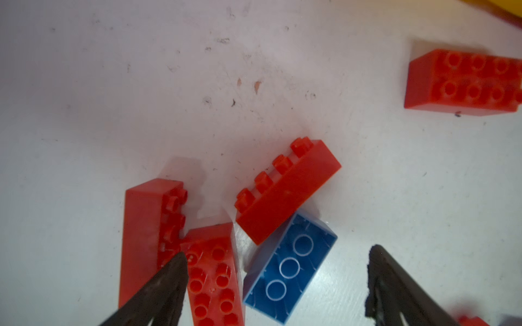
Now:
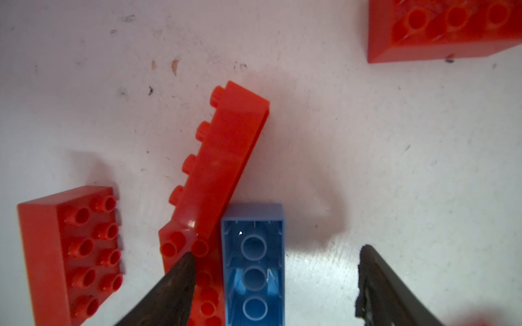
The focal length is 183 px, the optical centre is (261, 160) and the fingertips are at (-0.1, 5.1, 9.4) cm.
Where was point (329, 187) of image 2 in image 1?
[366, 199]
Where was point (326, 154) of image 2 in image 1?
[367, 173]
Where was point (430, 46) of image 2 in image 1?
[454, 106]
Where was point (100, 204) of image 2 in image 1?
[181, 198]
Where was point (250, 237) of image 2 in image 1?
[302, 236]
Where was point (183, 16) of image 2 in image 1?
[270, 48]
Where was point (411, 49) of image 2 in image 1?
[441, 106]
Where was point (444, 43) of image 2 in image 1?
[463, 106]
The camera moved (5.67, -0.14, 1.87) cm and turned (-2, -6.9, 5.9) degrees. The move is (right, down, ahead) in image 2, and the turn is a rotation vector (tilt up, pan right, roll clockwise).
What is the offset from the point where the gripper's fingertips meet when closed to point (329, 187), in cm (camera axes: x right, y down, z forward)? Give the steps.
Match in image 1: (366, 199)
Lens distortion: small
Without the rotation = (366, 199) rotated by (2, 6.9, -5.9) degrees = (400, 182)
Disparity in x = 400 - 329 = 71 px
Pixels from centre = 400 - 261 = 139 px
Depth = (focal length × move right - pixels from centre × move ahead) / disparity = (183 × 5.67 - 139 × 1.87) / 71 = (1037.61 - 259.93) / 71 = 777.68 / 71 = 11.0 cm
Right of the camera = (x - centre x) × depth / focal length = (329 - 261) × 11.0 / 183 = 4.1 cm
Down from the camera = (y - centre y) × depth / focal length = (187 - 160) × 11.0 / 183 = 1.6 cm
From the fingertips = (right, down, depth) - fingertips = (4.1, 1.6, 11.0) - (-0.1, 5.1, 9.4) = (4.2, -3.5, 1.6) cm
Would closing now pinch that exact spot? no
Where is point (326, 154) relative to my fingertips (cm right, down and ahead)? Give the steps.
Match in image 1: (367, 173)
Lens distortion: small
Without the rotation = (367, 173) rotated by (2, 6.9, -5.9) degrees = (399, 154)
Disparity in x = 399 - 326 = 73 px
Pixels from centre = 399 - 261 = 138 px
Depth = (focal length × move right - pixels from centre × move ahead) / disparity = (183 × 5.67 - 138 × 1.87) / 73 = (1037.61 - 258.06) / 73 = 779.55 / 73 = 10.7 cm
Right of the camera = (x - centre x) × depth / focal length = (326 - 261) × 10.7 / 183 = 3.8 cm
Down from the camera = (y - centre y) × depth / focal length = (154 - 160) × 10.7 / 183 = -0.4 cm
From the fingertips = (right, down, depth) - fingertips = (3.8, -0.4, 10.7) - (-0.1, 5.1, 9.4) = (3.9, -5.5, 1.3) cm
Would closing now pinch that exact spot? no
